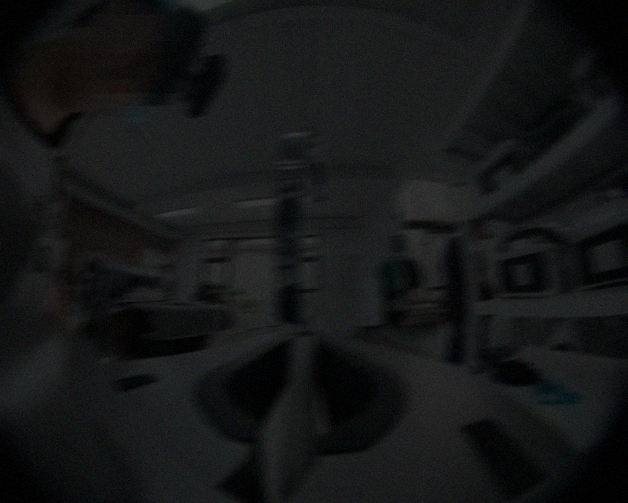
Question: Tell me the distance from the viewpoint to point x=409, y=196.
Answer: 3.8 meters.

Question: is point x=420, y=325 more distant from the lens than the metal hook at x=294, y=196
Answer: Yes.

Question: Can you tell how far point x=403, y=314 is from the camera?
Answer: 2.6 meters.

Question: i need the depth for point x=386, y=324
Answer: 2.7 meters.

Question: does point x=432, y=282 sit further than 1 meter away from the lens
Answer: Yes.

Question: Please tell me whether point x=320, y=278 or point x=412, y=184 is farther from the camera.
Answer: Point x=412, y=184.

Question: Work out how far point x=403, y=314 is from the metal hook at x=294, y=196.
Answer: 3.2 meters.

